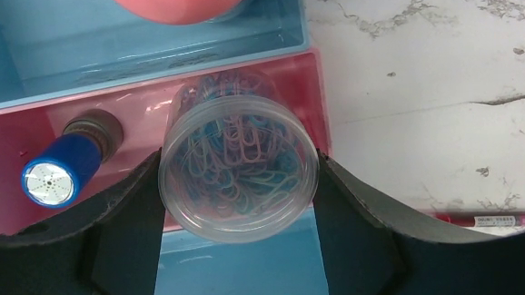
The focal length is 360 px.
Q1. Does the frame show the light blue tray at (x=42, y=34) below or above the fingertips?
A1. above

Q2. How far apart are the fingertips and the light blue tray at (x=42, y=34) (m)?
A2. 0.144 metres

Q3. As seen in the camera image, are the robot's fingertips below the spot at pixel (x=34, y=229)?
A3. no

